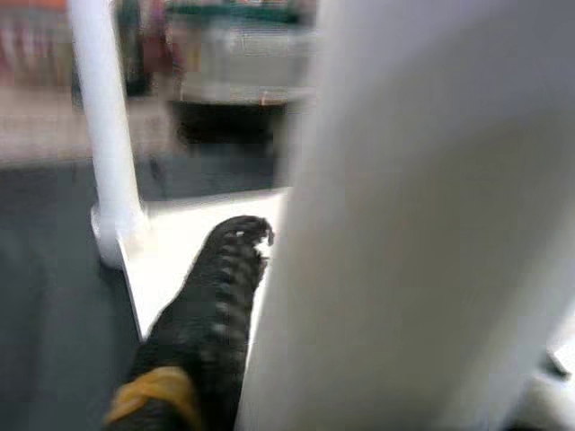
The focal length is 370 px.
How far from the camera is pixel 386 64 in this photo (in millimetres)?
50

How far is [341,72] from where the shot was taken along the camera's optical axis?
0.166 feet

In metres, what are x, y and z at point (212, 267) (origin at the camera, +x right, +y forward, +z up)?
(-0.017, 0.078, -0.012)

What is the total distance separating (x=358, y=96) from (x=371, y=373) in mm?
45

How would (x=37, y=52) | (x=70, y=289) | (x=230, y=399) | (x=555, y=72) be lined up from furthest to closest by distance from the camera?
1. (x=37, y=52)
2. (x=70, y=289)
3. (x=230, y=399)
4. (x=555, y=72)

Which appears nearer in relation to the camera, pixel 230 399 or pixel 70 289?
pixel 230 399

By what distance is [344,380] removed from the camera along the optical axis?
0.204 ft

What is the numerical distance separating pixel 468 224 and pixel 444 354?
0.075 ft

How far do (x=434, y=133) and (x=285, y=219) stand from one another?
0.027 metres

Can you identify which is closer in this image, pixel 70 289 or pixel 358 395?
pixel 358 395

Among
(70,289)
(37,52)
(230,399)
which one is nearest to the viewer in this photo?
(230,399)

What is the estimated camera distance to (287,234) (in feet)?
0.199

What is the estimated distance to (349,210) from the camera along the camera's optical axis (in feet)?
0.179

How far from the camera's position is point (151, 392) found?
0.201 ft

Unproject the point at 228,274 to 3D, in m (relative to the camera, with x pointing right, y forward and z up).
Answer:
(-0.013, 0.075, -0.013)

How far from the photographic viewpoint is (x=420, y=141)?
5.2 cm

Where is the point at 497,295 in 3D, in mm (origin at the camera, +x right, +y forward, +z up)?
(32, 57, -13)

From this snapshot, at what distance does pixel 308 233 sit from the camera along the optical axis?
5.8cm

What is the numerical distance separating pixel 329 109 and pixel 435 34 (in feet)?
0.055

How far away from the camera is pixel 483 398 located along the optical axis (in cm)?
6.3

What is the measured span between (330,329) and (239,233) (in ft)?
0.134
